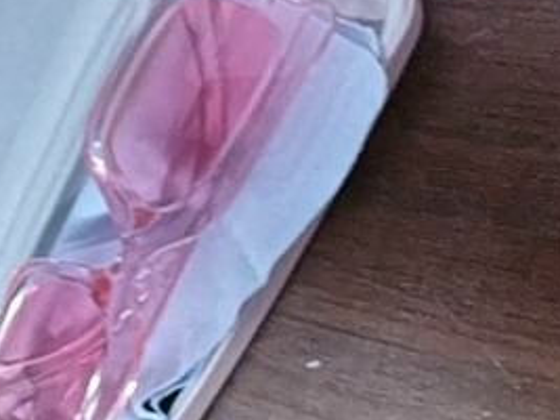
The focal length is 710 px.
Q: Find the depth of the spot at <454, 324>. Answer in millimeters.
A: 155
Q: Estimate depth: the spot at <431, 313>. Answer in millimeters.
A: 158
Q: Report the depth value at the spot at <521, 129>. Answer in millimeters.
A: 152
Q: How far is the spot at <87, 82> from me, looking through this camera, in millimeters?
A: 179
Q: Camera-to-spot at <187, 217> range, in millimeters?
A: 154
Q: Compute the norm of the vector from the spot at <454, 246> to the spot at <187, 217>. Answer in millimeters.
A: 59
